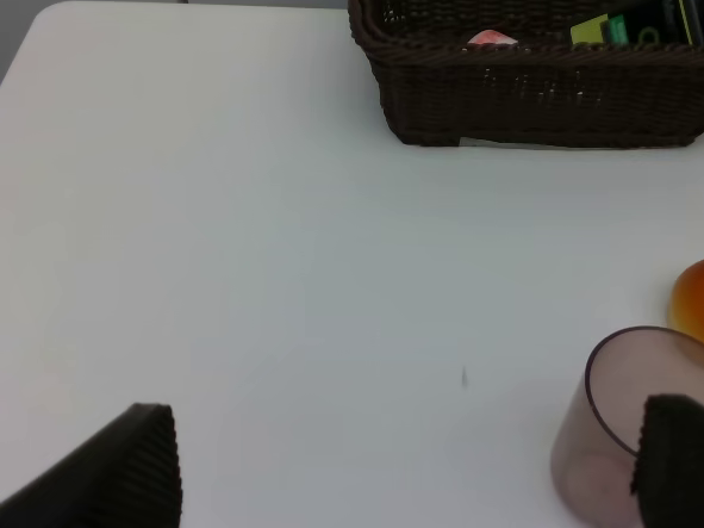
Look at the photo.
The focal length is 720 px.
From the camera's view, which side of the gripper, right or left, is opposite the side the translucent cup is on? Left
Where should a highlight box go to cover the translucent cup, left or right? Right
